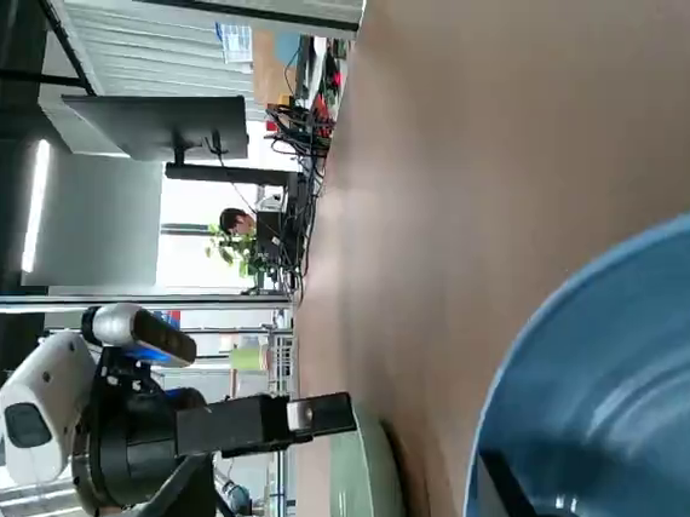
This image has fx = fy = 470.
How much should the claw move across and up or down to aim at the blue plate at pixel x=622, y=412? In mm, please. right: 72 millimeters, then up: 28 millimeters
